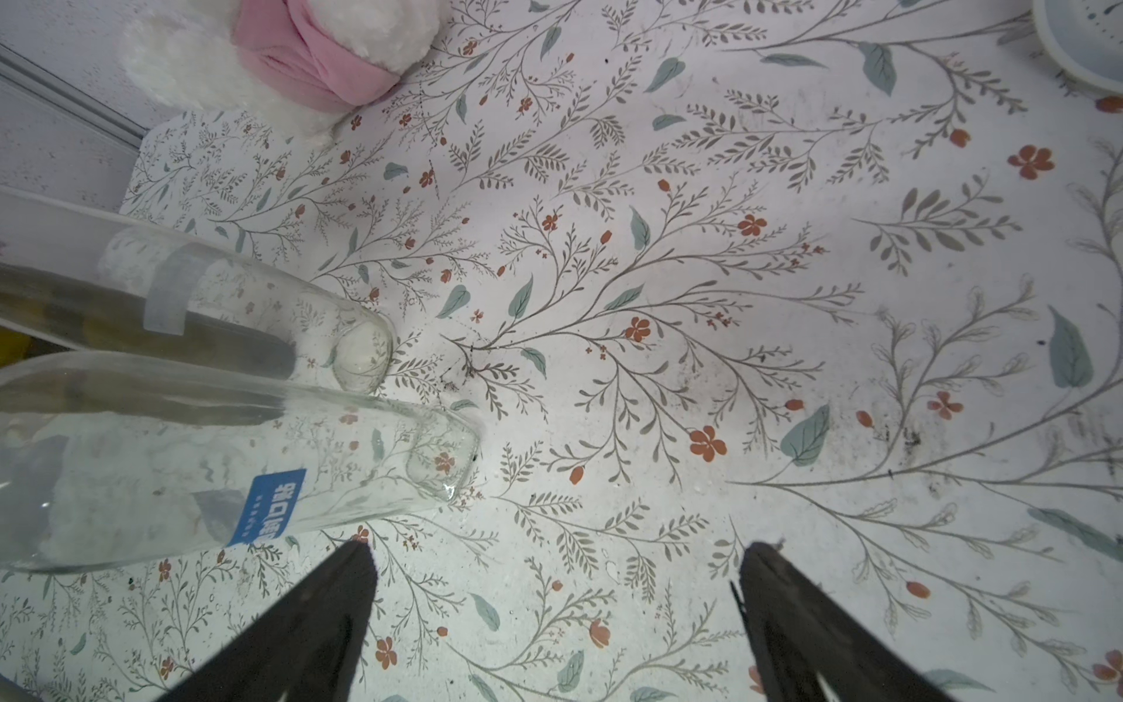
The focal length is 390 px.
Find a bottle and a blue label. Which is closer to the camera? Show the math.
Bottle: at (158, 459), depth ≈ 13.4 cm
Blue label: at (275, 491), depth ≈ 16.4 cm
Comparison: 13.4 < 16.4
Answer: bottle
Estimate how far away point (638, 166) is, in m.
0.285
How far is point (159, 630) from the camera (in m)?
0.359
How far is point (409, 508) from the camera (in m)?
0.240
